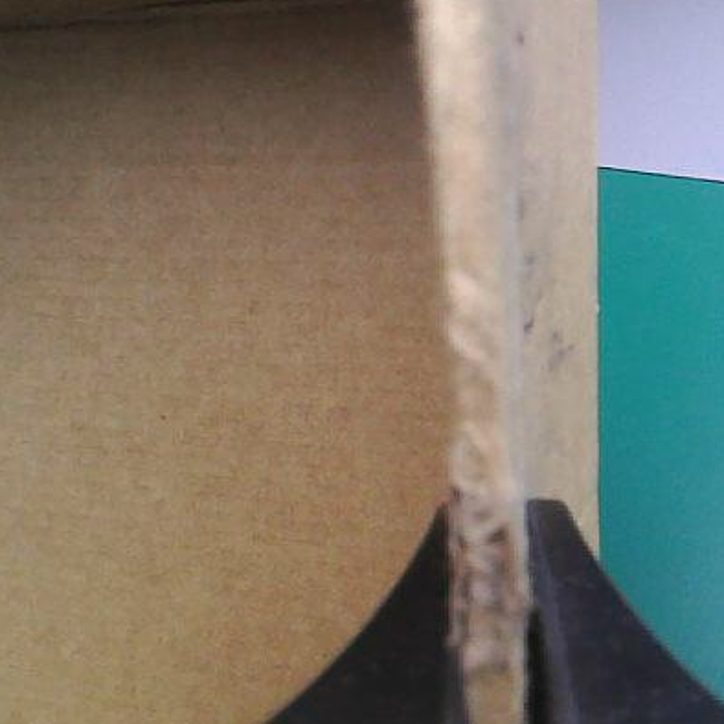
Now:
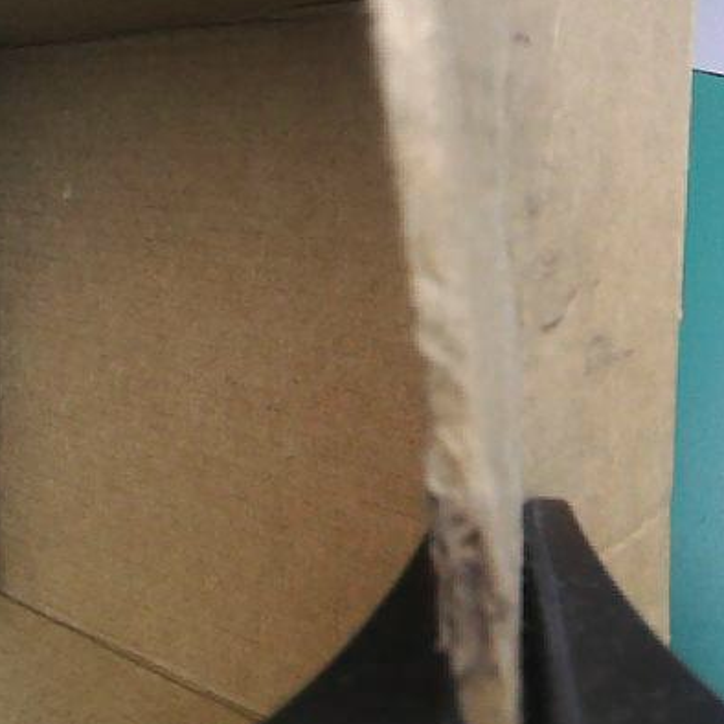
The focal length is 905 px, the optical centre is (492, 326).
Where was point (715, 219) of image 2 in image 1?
[707, 297]
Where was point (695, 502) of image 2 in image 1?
[695, 534]
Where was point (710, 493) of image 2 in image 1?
[707, 526]
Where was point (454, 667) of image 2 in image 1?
on the gripper
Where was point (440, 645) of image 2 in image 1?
on the gripper
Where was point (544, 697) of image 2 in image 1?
on the gripper
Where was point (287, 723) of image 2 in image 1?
on the gripper
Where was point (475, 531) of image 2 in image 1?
moved
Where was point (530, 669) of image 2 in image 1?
on the gripper
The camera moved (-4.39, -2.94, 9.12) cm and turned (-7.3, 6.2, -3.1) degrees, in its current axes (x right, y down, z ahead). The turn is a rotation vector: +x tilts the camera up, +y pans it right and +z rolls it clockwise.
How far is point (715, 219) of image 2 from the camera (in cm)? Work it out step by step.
Match in image 1: (707, 297)
Lens distortion: small
With the camera's turn undone = (707, 297) rotated by (7.3, -6.2, 3.1) degrees = (612, 191)
Disparity in x = 612 − 715 = -103 px
Pixels from centre = 612 − 492 = 120 px
Depth = (focal length × move right − pixels from centre × move ahead) / disparity = (905 × (-4.39) − 120 × 9.12) / (-103) = (-3972.95 − 1094.4) / (-103) = -5067.35 / (-103) = 49.2 cm
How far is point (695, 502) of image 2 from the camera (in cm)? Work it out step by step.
Match in image 1: (695, 534)
Lens distortion: small
With the camera's turn undone = (695, 534) rotated by (7.3, -6.2, 3.1) degrees = (583, 420)
Disparity in x = 583 − 695 = -112 px
Pixels from centre = 583 − 492 = 91 px
Depth = (focal length × move right − pixels from centre × move ahead) / disparity = (905 × (-4.39) − 91 × 9.12) / (-112) = (-3972.95 − 829.92) / (-112) = -4802.87 / (-112) = 42.9 cm
